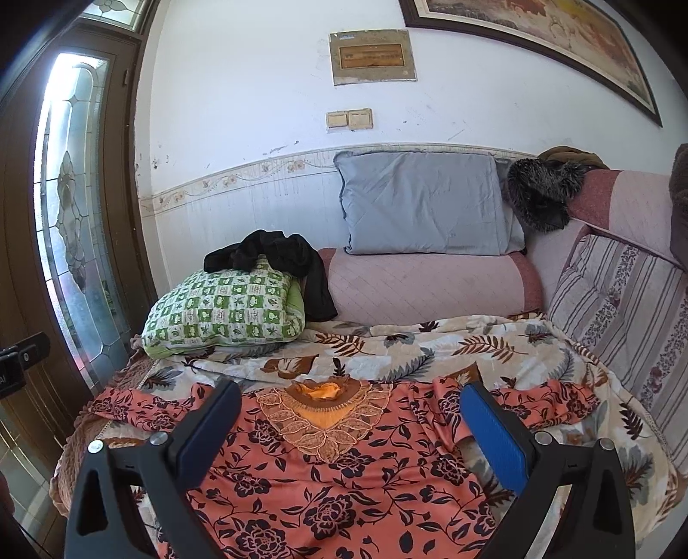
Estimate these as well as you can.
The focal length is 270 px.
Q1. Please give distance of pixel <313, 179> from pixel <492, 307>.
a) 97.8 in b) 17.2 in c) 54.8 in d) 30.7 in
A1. d

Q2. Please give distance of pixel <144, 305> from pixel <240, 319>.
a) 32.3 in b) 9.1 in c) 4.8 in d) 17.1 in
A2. a

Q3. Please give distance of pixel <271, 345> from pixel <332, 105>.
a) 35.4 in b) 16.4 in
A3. a

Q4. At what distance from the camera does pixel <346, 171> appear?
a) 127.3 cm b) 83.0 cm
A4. b

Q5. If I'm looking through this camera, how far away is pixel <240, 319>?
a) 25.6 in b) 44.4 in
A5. a

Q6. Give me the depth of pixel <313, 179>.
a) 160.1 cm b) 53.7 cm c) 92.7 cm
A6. c

